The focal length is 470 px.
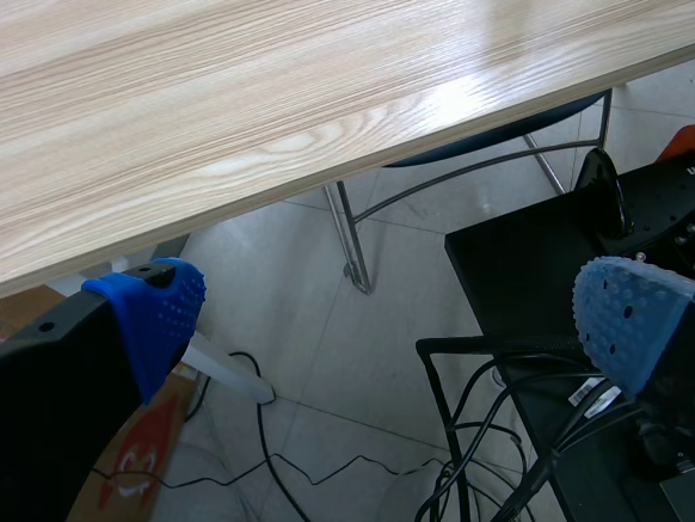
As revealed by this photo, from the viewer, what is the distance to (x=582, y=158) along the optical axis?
1117 millimetres

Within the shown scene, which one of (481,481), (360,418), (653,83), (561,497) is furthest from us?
(653,83)

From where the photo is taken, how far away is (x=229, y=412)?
0.981 meters

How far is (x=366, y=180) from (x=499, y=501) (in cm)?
75.5

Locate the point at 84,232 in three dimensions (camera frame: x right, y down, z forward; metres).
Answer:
(-0.175, -0.019, 0.311)

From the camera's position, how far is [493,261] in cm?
51.2

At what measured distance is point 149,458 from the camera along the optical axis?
87.5 cm

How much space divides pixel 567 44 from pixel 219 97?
250 mm

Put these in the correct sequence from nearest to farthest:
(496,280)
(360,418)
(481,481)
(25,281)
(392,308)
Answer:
1. (25,281)
2. (496,280)
3. (481,481)
4. (360,418)
5. (392,308)

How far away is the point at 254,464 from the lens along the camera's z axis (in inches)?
36.66

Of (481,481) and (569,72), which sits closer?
(569,72)

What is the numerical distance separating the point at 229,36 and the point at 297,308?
0.740 m

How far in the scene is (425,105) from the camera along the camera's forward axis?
315 millimetres

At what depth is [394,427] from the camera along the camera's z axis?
3.016 ft

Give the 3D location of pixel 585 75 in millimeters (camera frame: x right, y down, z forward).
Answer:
(158, -123, 306)

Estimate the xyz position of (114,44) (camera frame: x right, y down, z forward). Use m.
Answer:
(-0.196, -0.182, 0.392)

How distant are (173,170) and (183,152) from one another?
16mm

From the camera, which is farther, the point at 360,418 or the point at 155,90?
the point at 360,418

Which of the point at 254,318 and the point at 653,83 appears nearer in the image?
the point at 254,318

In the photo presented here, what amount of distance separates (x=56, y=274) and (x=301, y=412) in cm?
72.5

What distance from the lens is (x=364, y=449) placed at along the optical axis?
2.990ft

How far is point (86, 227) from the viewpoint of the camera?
1.024 feet

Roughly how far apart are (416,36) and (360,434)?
771 mm
